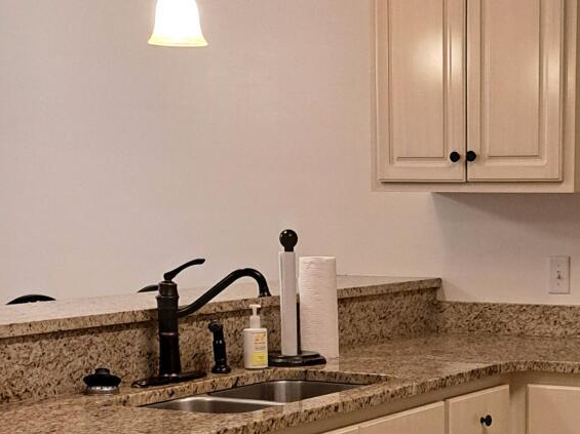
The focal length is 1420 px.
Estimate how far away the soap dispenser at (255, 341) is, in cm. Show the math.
Opposite edges: (253, 304), (256, 370)
Physical size ≈ 17.7 cm
Size in pixels = sqrt((256 - 253)^2 + (370 - 304)^2) = 66 px
Depth = focal length * physical size / size in pixels = 1420 * 17.7 / 66 = 380.8 cm
